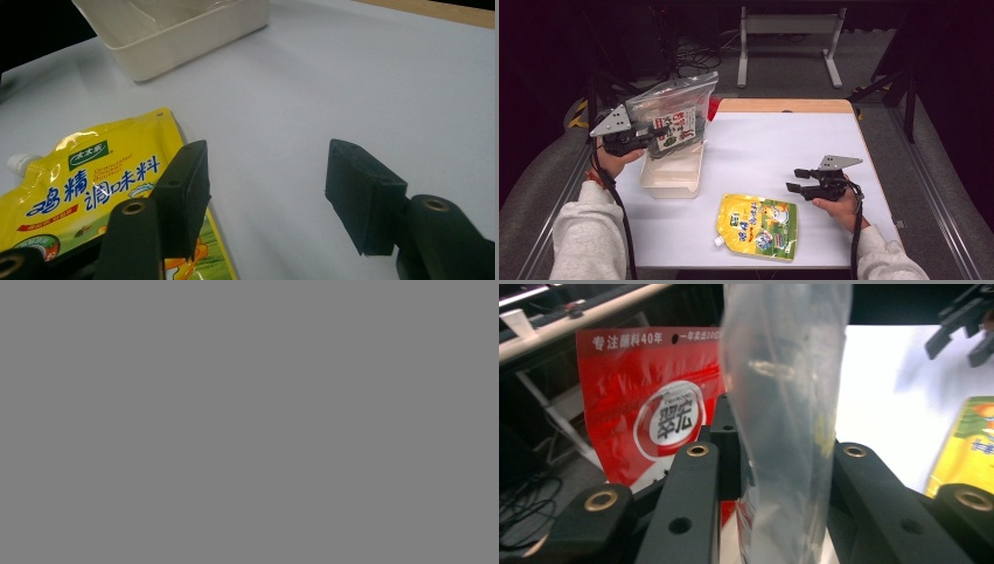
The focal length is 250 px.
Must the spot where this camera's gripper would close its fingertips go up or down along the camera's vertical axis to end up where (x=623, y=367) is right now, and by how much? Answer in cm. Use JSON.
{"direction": "up", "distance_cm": 3.1}

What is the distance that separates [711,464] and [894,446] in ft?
1.049

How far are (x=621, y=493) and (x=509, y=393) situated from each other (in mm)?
1858

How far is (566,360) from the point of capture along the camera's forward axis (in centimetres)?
147.9

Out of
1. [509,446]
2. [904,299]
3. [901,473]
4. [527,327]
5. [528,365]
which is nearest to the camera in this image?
[901,473]

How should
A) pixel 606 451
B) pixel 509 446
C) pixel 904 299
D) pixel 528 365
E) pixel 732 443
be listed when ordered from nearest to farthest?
pixel 732 443 < pixel 606 451 < pixel 904 299 < pixel 528 365 < pixel 509 446

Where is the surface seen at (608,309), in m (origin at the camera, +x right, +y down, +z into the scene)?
(-0.608, -0.506, 1.104)

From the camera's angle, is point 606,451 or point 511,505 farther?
point 511,505

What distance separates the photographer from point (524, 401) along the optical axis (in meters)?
1.429

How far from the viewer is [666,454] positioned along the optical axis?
212 millimetres

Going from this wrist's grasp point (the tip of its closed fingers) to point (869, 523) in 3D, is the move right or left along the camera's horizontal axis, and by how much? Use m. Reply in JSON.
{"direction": "right", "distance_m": 0.022}

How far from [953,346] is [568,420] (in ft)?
5.626

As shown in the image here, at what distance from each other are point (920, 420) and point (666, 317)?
247.3cm

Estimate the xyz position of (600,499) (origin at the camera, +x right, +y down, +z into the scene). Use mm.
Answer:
(-35, 18, 61)

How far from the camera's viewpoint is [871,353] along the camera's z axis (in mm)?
506

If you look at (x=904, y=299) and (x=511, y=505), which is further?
(x=511, y=505)

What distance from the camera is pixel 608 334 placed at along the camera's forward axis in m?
0.138

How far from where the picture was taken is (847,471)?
6.9 cm

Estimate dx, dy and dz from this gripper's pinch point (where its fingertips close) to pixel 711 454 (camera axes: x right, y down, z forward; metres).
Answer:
(-0.015, 0.014, -0.031)

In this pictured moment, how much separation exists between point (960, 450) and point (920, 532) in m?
0.307

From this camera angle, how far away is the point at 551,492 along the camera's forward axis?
4.556 ft

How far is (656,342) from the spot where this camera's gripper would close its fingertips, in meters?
0.108

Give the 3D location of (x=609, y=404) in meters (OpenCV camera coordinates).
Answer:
(-0.084, -0.012, 0.155)

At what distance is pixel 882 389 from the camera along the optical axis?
1.354ft

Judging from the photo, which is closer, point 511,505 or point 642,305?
point 642,305

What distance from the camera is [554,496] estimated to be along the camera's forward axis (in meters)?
1.357

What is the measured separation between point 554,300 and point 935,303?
1.655m
